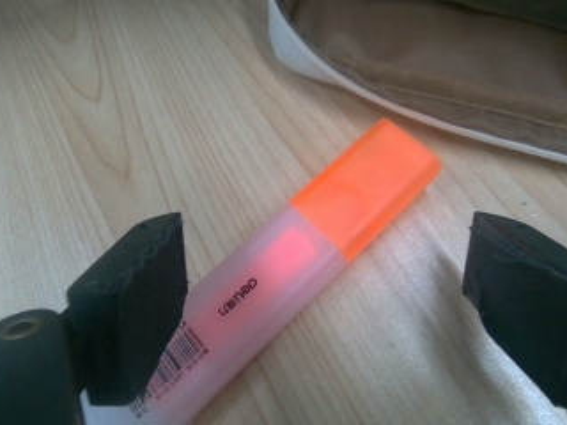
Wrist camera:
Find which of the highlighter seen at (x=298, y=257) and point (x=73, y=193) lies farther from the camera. point (x=73, y=193)
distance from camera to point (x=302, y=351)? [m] 0.108 m
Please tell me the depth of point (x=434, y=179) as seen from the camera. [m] 0.122 m
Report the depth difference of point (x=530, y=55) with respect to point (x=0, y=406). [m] 0.077 m
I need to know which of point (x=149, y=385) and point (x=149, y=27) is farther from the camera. point (x=149, y=27)
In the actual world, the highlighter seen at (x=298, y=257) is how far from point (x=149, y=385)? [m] 0.048 m
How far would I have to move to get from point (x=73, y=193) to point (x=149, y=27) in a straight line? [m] 0.080 m
